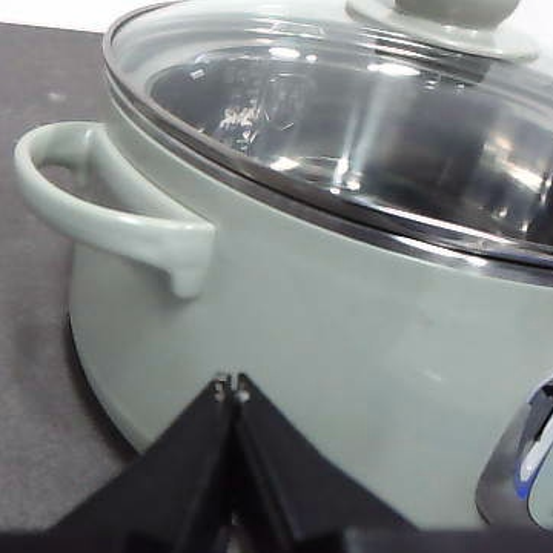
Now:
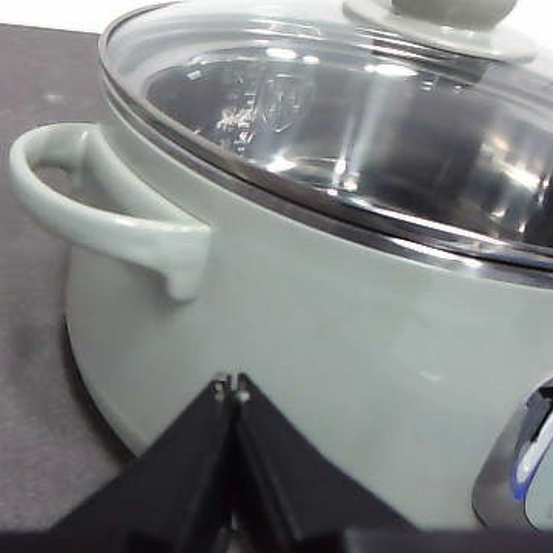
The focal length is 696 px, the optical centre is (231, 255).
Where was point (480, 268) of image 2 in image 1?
[483, 266]
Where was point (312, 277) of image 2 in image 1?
[316, 275]
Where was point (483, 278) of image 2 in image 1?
[486, 276]
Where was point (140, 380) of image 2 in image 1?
[144, 378]
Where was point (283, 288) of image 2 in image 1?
[287, 286]
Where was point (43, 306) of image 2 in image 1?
[46, 304]
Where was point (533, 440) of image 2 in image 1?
[537, 438]
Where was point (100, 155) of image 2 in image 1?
[105, 154]
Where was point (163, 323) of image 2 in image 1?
[167, 321]
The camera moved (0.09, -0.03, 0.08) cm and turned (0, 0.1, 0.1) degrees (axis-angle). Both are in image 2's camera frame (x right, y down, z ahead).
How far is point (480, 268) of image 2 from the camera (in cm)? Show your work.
Match in image 1: (483, 266)
Lens distortion: small
With the camera's turn undone = (483, 266) rotated by (0, -0.1, -0.1) degrees = (482, 266)
Parallax in x = 482 − 480 = 2 px, too small to triangulate
Depth ≈ 17.7 cm
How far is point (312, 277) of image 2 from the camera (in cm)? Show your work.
Match in image 1: (316, 275)
Lens distortion: small
With the camera's turn undone = (316, 275) rotated by (0, -0.1, -0.1) degrees = (315, 275)
Parallax in x = 315 − 312 = 3 px, too small to triangulate
Depth ≈ 18.9 cm
